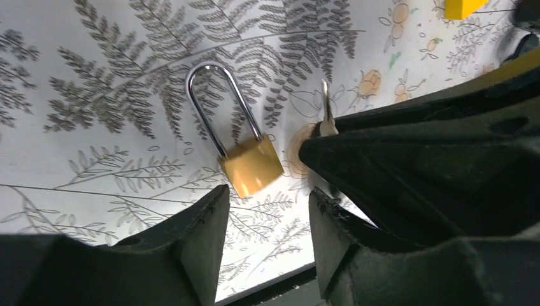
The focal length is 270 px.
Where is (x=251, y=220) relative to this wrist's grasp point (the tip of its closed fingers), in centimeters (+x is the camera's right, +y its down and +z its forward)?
(-1.1, 2.4, 3.4)

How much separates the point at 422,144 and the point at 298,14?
0.286 feet

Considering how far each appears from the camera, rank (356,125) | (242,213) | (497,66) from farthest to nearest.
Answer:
(497,66) > (242,213) > (356,125)

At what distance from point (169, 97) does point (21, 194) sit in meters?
0.074

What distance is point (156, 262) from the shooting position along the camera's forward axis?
5.6cm

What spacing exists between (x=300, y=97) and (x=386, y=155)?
0.069 m

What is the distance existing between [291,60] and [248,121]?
1.55 inches

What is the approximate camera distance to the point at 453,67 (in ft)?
0.694

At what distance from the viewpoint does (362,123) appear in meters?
0.133

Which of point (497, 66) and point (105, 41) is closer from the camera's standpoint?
point (105, 41)

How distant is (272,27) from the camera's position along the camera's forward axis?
132 millimetres

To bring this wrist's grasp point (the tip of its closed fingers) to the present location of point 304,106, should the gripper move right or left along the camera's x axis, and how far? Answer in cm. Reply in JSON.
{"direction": "right", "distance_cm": 2.2}

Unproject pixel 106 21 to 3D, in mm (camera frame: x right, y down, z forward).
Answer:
(-62, -50, 102)

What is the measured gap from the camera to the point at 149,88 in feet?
0.389

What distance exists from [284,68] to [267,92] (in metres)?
0.016

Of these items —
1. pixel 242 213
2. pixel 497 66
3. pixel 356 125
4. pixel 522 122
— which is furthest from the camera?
pixel 497 66

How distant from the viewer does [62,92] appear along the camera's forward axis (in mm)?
105

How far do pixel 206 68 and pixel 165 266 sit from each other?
0.093 meters

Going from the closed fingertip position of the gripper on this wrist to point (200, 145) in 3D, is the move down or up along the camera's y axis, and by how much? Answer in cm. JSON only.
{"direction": "up", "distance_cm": 2.4}

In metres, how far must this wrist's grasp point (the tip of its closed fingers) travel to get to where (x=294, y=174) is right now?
0.038

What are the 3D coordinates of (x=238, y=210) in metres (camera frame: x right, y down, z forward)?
(-0.021, 0.035, 0.173)

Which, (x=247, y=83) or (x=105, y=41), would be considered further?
(x=247, y=83)

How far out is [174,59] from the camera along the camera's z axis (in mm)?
118

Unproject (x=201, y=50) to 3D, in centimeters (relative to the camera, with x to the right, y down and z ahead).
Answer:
(-3.1, -4.7, 12.2)

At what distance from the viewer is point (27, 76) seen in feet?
0.323

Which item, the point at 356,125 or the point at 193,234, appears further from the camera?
the point at 356,125

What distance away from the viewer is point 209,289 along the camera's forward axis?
0.102 metres
